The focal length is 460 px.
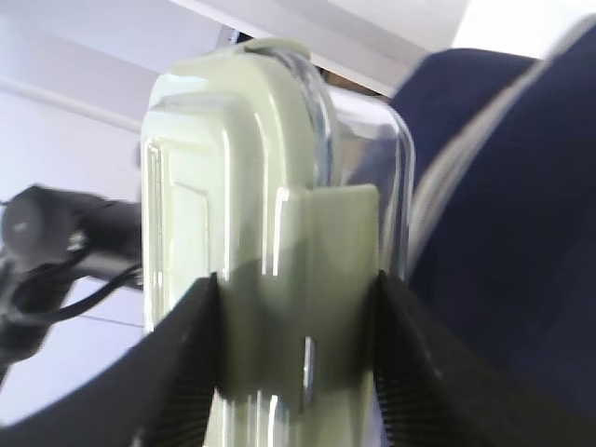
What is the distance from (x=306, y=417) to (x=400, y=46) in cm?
98.6

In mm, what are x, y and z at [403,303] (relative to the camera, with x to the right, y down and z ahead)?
(22, 21, 97)

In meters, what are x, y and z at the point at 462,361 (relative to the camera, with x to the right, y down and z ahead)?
(0.027, 0.026, 0.077)

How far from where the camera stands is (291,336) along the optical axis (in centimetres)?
9.7

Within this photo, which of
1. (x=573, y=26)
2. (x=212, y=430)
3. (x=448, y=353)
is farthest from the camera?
(x=573, y=26)

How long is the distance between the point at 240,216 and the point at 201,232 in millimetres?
21

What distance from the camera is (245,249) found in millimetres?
101

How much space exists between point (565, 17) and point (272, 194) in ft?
1.640

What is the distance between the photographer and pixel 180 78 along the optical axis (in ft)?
0.435

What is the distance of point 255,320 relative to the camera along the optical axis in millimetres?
101

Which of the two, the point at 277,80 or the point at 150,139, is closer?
the point at 277,80

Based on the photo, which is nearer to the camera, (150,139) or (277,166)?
(277,166)

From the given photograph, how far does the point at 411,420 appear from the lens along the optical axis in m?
0.082

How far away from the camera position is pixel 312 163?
0.317 feet

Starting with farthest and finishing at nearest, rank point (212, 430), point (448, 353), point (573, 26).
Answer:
point (573, 26), point (212, 430), point (448, 353)

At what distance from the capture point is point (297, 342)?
0.097 meters

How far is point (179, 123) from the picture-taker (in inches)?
4.79

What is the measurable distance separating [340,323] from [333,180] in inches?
1.23

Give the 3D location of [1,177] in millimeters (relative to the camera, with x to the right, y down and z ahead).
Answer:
(-748, -73, 1155)

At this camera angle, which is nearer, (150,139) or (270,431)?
(270,431)

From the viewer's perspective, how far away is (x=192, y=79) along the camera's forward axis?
12.6 cm

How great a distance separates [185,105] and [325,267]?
0.059 metres

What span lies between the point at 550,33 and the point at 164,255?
0.495 m
